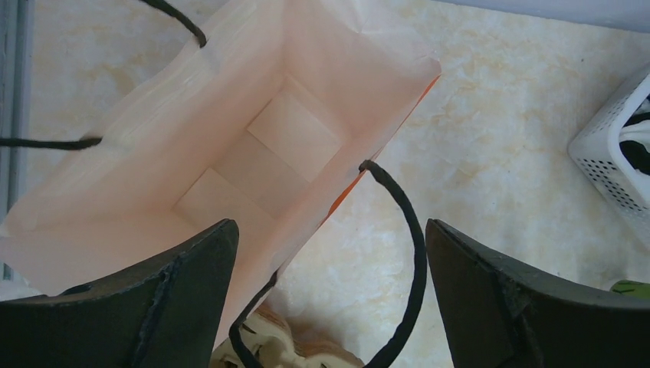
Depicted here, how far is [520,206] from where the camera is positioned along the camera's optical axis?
50.1 cm

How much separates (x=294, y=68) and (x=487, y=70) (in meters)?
0.32

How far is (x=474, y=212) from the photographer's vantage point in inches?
19.14

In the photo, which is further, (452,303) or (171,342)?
(452,303)

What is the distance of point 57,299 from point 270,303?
39.0cm

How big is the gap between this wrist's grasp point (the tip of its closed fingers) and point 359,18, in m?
0.12

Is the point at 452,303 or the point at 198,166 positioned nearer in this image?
the point at 452,303

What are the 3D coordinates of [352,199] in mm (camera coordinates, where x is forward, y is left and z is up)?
(452, -31, -21)

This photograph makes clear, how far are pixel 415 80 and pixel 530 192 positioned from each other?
1.351 ft

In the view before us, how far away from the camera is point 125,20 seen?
1.322ft

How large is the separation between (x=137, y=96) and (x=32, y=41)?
35.0cm

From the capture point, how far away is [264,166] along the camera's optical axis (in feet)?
1.41

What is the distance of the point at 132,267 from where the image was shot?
0.09 m

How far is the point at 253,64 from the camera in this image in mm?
266

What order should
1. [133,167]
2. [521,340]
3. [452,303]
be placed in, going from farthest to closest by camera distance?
[133,167]
[452,303]
[521,340]

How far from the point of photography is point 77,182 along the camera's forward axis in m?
0.18

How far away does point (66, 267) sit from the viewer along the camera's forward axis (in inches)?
6.55

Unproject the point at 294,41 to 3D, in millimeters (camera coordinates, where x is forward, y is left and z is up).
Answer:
(280, 30, 120)

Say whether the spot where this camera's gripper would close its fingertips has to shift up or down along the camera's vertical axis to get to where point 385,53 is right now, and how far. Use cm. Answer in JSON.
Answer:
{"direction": "up", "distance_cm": 9.7}

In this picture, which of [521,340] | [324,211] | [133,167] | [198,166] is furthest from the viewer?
[198,166]

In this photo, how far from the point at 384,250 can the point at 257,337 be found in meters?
0.20

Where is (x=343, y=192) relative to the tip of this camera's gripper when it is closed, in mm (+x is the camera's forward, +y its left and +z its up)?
(29, -7, 15)

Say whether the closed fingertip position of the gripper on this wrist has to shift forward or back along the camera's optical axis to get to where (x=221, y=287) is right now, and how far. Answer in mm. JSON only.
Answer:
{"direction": "back", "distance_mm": 22}

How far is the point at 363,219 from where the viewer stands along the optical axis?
0.46m

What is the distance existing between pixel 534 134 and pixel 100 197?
1.825 ft

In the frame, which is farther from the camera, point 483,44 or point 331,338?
point 483,44

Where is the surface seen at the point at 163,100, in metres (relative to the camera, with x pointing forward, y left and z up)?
(0.189, 0.096, 0.048)
